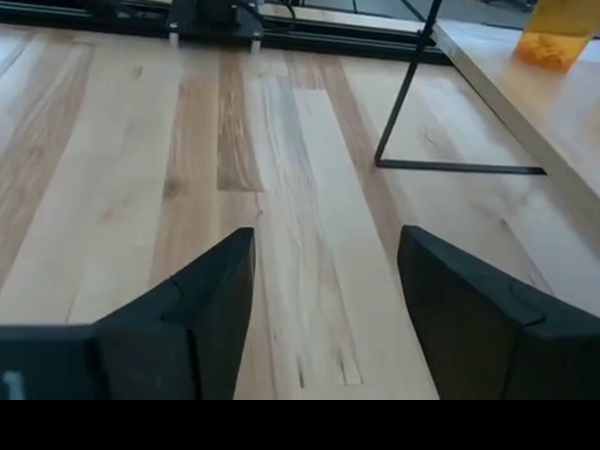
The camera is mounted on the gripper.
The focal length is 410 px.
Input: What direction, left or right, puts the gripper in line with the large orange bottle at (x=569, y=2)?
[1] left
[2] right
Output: 2
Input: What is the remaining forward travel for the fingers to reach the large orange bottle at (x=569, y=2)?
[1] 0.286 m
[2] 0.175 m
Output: 2
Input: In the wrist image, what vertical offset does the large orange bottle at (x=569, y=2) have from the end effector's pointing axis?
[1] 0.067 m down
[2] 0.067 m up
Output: 2
